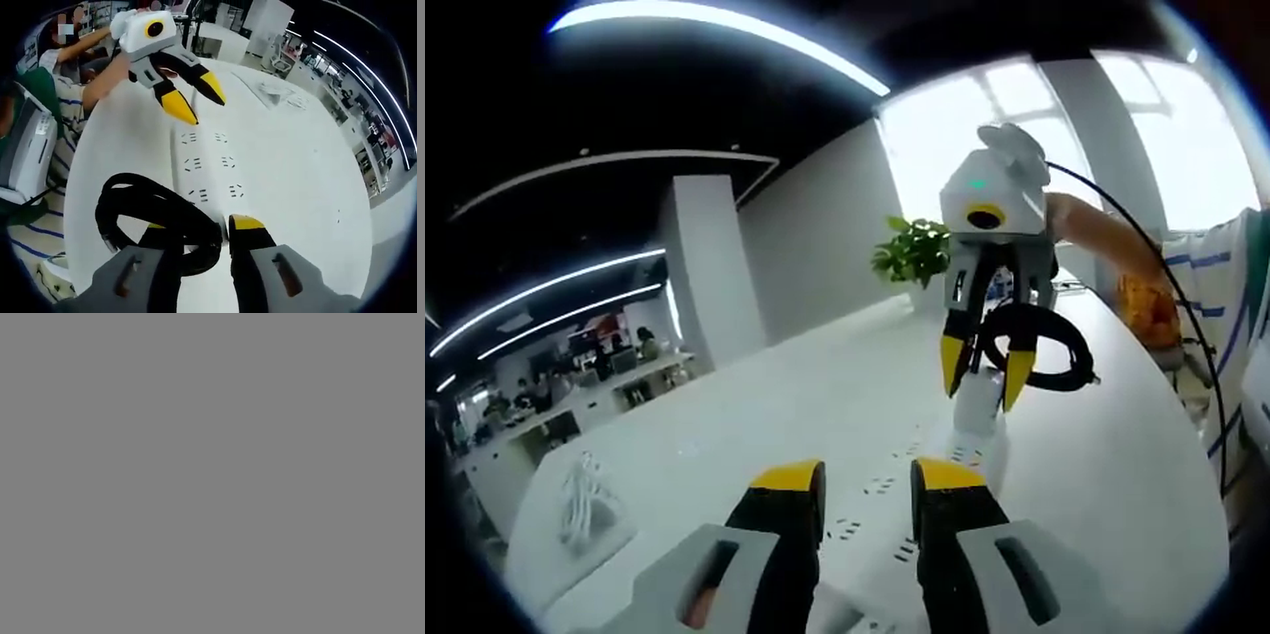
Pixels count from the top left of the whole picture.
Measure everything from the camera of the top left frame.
[request] Give me the direct distance from the tabletop located at (293, 169) to the spot at pixel (297, 159). [centimeters]
[reply] 4.2
[request] Give me the direct distance from the spot at pixel (266, 55) to the spot at pixel (200, 49). [centimeters]
[reply] 208.1
[request] Give me the direct distance from the spot at pixel (133, 69) to the spot at pixel (202, 45). [centimeters]
[reply] 209.3
